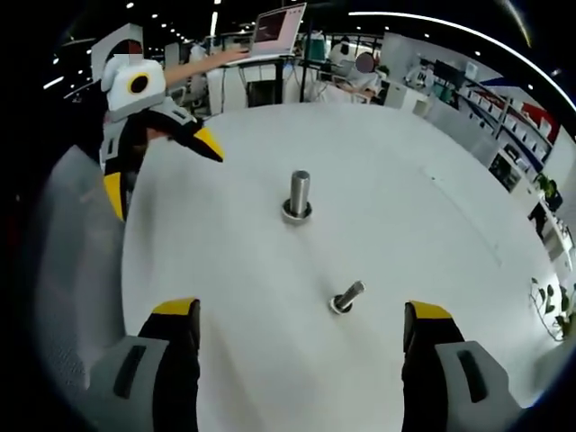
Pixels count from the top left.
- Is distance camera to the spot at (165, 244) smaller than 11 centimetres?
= No.
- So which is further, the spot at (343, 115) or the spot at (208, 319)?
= spot at (343, 115)
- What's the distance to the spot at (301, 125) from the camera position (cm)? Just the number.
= 43.2
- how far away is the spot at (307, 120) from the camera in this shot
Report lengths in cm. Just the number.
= 46.1
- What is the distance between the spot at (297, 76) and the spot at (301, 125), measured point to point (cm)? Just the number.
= 183.8
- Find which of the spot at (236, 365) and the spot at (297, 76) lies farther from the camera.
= spot at (297, 76)
